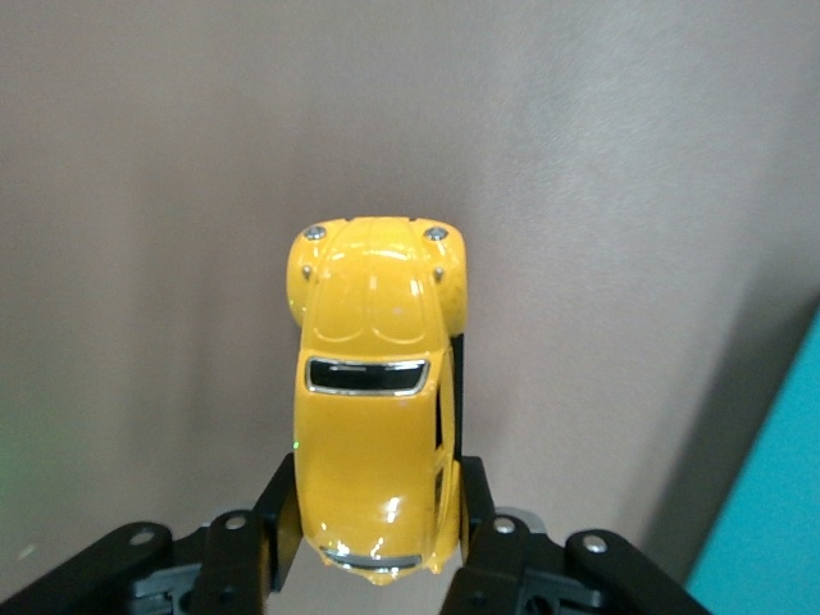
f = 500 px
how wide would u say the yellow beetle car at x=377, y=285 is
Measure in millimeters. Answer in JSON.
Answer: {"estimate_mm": 41}
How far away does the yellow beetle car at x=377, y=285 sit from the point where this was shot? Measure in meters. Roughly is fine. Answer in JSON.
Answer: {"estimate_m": 0.12}
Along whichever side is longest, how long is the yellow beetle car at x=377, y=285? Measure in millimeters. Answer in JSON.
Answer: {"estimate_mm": 94}
